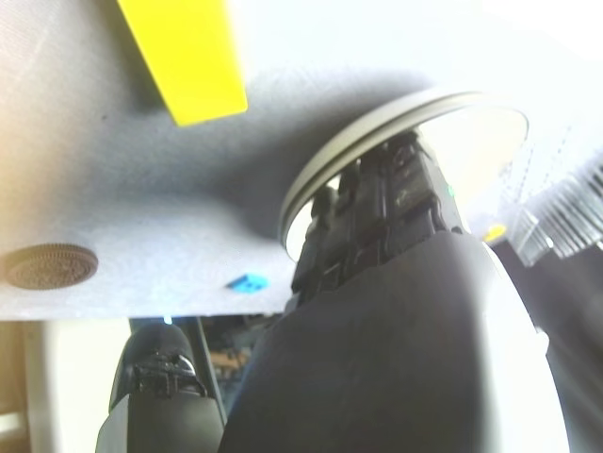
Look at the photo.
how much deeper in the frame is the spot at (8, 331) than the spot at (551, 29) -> It's 330 mm deeper.
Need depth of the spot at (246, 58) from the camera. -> Around 128 mm.
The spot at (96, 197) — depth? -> 160 mm from the camera.
